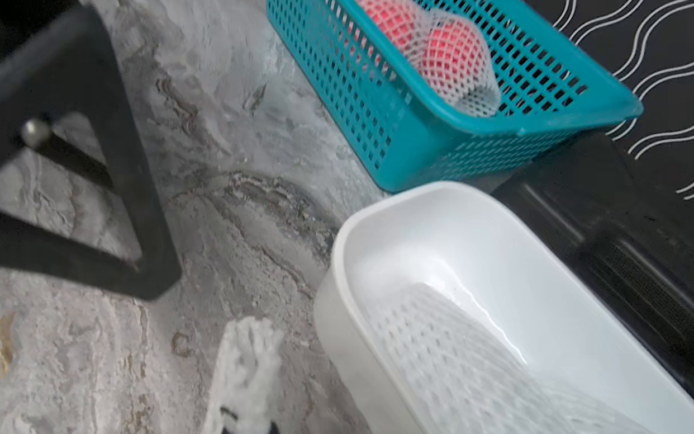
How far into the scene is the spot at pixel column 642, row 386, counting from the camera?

26.6 centimeters

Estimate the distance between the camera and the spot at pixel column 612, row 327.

27.1 centimeters

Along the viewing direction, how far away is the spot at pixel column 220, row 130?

31.3 centimeters

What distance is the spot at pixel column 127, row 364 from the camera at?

17.8 centimeters

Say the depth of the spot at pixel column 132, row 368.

17.9 centimeters

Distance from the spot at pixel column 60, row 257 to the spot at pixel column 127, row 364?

11.6 centimeters

